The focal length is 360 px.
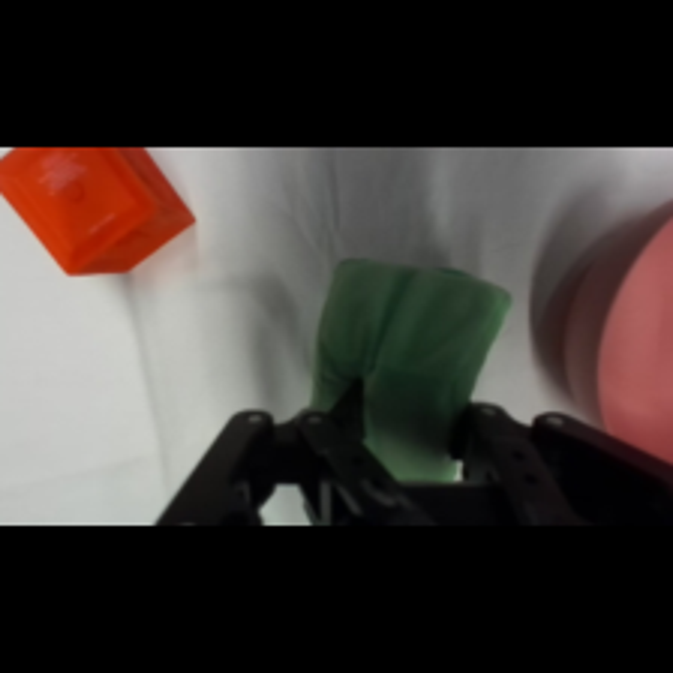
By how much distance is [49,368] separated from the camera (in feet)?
0.736

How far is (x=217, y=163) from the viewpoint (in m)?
0.206

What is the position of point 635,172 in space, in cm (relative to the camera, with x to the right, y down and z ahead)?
(17.5, -10.0, 21.4)

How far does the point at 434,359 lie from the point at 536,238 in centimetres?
14.2

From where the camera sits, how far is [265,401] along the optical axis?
0.232 meters

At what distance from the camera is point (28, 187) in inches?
6.14

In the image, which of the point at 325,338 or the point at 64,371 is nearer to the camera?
the point at 325,338

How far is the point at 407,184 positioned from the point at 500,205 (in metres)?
0.057

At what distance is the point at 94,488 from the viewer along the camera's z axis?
0.240 metres

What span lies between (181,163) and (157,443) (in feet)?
0.564

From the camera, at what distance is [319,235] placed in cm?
21.5

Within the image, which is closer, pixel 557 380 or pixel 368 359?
pixel 368 359

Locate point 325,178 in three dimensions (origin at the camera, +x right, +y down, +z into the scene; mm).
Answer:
(-7, -94, 209)

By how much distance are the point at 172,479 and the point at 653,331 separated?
32.1 cm

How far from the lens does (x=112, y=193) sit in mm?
158

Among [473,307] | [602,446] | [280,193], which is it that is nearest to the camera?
[602,446]

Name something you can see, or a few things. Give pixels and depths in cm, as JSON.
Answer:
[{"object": "pink bowl", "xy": [632, 338], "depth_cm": 22.6}, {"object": "red block", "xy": [97, 202], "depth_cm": 15.9}, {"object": "green triangle", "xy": [410, 353], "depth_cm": 13.1}]

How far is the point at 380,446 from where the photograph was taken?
13.7 cm
